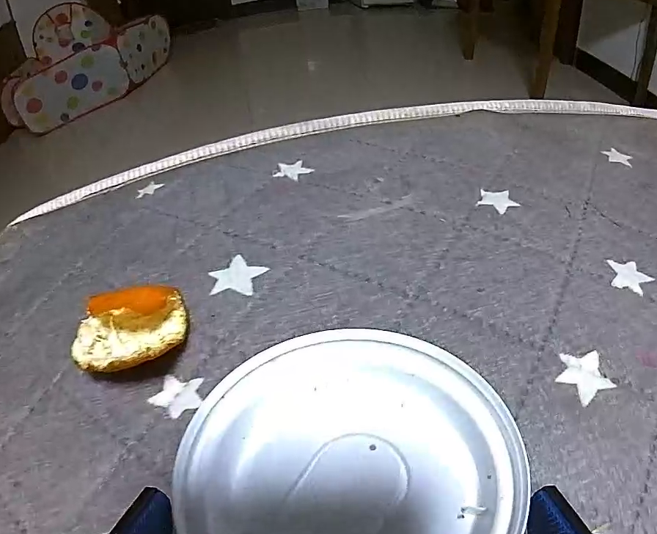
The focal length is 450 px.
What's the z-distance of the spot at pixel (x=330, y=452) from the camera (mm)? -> Approximately 115 mm.
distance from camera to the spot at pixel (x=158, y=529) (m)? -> Its depth is about 0.092 m.
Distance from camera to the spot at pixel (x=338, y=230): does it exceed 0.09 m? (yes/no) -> yes
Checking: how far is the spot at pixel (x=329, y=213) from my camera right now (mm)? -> It's about 221 mm away.
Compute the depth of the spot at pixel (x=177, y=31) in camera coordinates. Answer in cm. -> Its depth is about 372.1 cm.
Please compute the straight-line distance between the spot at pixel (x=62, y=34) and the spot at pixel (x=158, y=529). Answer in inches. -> My estimate is 159.1 in.
